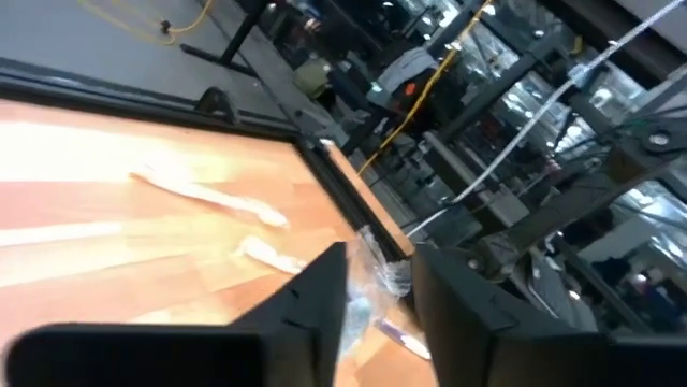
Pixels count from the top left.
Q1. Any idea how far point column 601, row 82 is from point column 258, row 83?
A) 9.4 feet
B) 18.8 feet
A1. A) 9.4 feet

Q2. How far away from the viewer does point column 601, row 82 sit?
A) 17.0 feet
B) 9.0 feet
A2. B) 9.0 feet

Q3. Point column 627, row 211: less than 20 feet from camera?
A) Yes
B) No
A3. A) Yes

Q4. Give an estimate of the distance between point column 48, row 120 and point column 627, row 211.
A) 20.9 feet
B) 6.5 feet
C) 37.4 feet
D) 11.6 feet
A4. D) 11.6 feet

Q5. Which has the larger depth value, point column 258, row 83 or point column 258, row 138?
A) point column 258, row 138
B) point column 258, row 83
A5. B) point column 258, row 83

